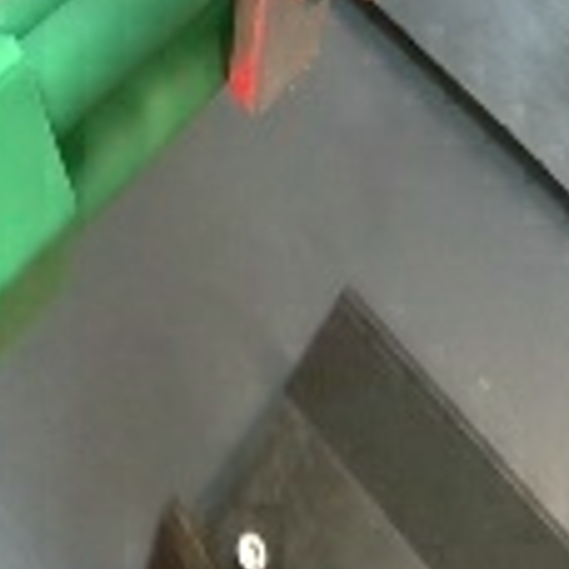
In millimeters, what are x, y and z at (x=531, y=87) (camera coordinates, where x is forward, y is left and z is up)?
(375, -112, 69)

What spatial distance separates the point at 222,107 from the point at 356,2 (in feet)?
0.296

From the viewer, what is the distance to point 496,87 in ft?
1.245

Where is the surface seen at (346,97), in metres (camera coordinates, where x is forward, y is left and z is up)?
(0.380, -0.029, 0.068)

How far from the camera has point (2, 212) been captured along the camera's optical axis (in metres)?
0.100

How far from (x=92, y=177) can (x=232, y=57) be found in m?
0.034

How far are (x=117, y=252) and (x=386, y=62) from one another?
0.156 m

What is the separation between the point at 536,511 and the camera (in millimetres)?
290

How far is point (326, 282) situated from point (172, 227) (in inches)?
2.69

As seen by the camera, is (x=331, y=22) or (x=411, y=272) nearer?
(x=411, y=272)

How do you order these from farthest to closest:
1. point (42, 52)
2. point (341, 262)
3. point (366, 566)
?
point (341, 262), point (366, 566), point (42, 52)

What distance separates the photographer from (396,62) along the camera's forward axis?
0.396 m

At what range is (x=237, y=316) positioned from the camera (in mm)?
329

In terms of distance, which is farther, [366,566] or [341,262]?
[341,262]

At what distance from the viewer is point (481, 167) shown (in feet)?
1.259

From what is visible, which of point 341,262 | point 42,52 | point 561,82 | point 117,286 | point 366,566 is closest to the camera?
point 42,52

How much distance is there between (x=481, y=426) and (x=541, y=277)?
0.065 meters

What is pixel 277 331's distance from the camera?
33.1 cm

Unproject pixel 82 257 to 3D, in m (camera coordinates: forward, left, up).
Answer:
(0.321, 0.084, 0.008)

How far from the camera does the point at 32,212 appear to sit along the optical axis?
104 mm

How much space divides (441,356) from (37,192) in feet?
0.856

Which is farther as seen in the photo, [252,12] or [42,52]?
[252,12]

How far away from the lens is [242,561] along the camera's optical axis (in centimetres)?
28.5
